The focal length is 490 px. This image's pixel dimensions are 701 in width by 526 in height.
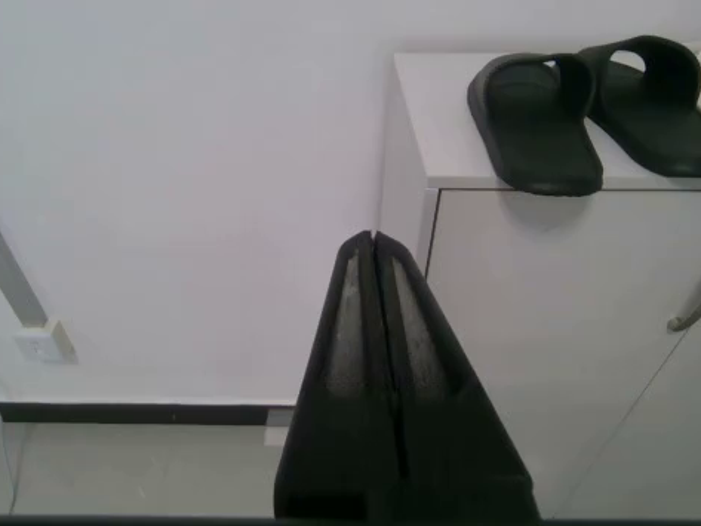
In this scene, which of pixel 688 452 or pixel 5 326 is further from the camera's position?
pixel 5 326

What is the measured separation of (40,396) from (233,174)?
1.781ft

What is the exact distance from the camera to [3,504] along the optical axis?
69.7 centimetres

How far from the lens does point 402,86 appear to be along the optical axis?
372 mm

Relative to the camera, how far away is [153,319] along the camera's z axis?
0.648m

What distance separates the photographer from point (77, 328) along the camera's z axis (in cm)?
65.4

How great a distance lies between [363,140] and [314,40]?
106 mm

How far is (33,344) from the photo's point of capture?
644 millimetres

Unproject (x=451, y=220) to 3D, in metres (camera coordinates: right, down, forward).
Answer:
(0.057, -0.025, 0.279)

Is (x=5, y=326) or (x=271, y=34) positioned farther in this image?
(x=5, y=326)

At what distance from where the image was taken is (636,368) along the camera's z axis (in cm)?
39.0

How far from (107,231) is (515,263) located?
463mm

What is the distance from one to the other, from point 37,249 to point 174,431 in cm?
38.4

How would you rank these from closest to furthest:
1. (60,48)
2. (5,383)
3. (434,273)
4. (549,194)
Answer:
(549,194) → (434,273) → (60,48) → (5,383)

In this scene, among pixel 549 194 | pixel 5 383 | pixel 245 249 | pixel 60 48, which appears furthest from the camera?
pixel 5 383

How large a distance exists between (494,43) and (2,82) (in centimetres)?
46.8

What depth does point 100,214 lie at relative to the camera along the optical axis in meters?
0.538

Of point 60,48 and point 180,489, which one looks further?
point 180,489

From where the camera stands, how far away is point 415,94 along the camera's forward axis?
35.8 cm

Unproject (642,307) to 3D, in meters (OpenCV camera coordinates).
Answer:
(0.204, 0.031, 0.343)

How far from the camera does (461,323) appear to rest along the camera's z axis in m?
0.340

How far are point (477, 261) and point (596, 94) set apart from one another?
149mm

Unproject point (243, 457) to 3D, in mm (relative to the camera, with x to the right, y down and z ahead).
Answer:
(-176, 317, 770)
